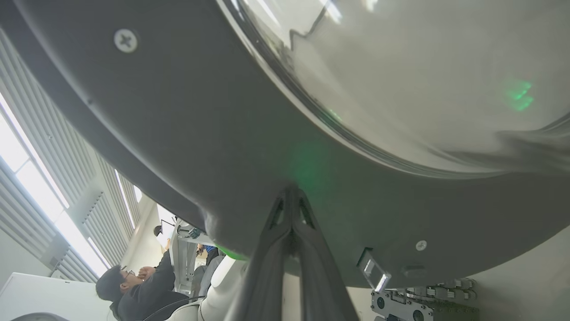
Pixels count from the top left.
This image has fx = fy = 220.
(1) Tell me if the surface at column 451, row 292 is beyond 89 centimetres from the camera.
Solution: no
